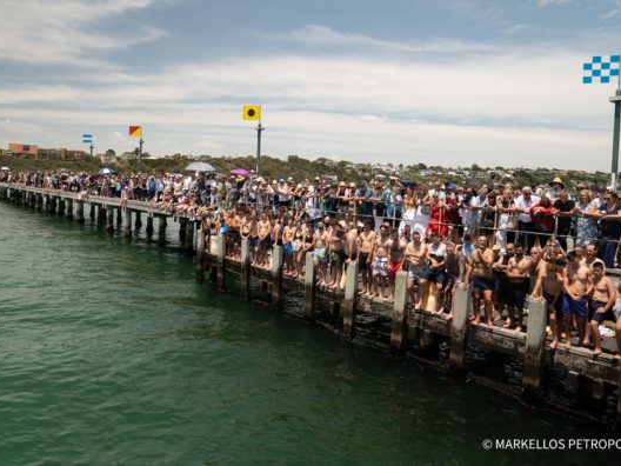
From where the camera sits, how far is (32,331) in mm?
14910

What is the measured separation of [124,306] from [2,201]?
5937 centimetres

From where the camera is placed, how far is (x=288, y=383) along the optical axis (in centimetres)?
1196

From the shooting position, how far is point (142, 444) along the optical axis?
9318 millimetres

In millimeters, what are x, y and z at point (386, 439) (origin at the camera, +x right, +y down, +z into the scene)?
(1356, 3687, 9579)

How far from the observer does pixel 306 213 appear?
1804 cm

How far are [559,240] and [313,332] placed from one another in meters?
7.01

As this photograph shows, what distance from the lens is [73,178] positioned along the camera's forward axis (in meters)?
51.1

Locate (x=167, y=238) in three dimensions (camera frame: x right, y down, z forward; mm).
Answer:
(-9615, 358, 36362)

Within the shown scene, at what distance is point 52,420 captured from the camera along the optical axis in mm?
10078

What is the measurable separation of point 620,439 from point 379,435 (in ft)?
13.6

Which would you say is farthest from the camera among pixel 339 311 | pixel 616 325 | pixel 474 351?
pixel 339 311

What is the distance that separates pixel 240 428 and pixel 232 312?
7.72m

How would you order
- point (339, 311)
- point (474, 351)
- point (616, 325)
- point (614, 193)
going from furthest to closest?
point (339, 311) → point (474, 351) → point (614, 193) → point (616, 325)

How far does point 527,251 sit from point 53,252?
24.1 metres

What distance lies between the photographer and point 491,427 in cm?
991

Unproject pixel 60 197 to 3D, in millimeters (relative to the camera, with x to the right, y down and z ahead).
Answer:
(-22353, -3206, 48495)

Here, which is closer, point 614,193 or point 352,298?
point 614,193

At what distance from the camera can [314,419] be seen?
10.3 m

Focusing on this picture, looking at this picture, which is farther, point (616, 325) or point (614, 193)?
point (614, 193)

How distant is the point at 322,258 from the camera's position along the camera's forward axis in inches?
611

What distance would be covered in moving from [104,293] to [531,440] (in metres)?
15.1

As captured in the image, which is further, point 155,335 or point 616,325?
point 155,335
